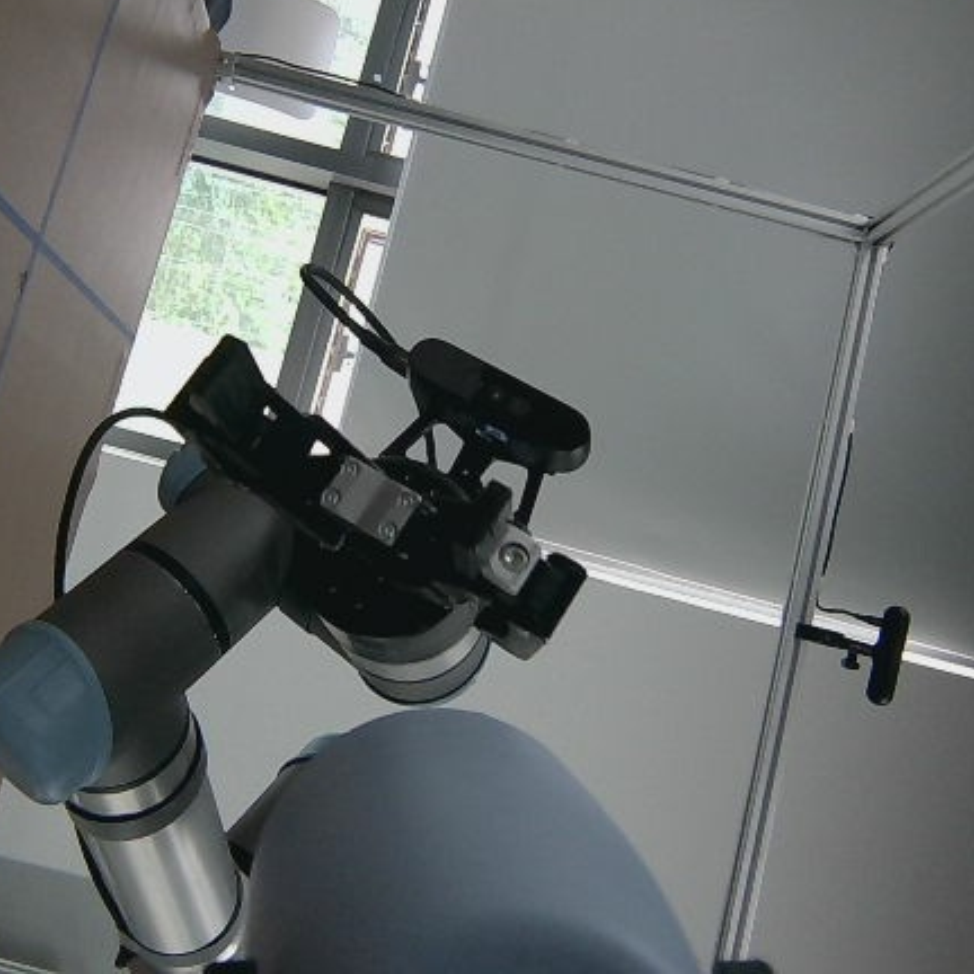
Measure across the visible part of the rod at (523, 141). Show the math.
Real size: about 89.0 cm
Edge pixels: (222, 65), (867, 228)
Size in the image = sqrt((867 - 222)^2 + (228 - 65)^2) = 665 px
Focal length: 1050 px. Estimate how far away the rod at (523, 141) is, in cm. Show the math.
Distance from the camera = focal length * real size / size in the image = 1050 * 89.0 / 665 = 140.5 cm
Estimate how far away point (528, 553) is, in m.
0.470
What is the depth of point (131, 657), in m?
0.544
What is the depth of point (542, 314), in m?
2.643
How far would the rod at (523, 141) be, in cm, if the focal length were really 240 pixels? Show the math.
Distance from the camera = focal length * real size / size in the image = 240 * 89.0 / 665 = 32.1 cm
